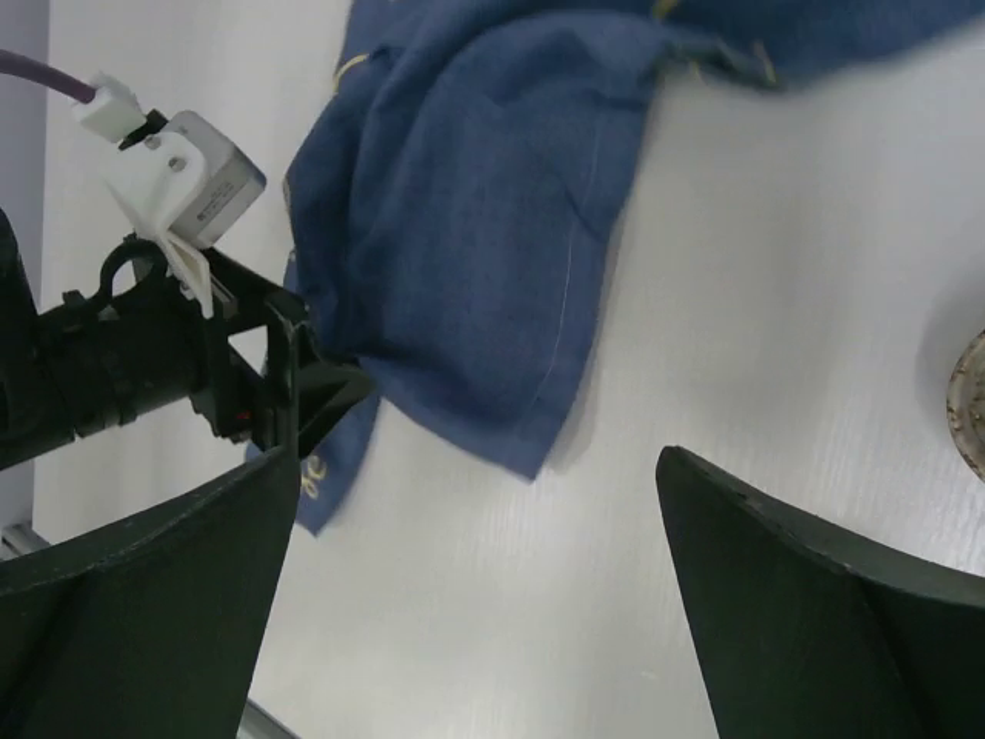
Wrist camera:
**What distance is the blue cloth located at column 459, row 180 from the robot's fingertips?
A: 78 centimetres
B: 42 centimetres
C: 23 centimetres
D: 144 centimetres**
C

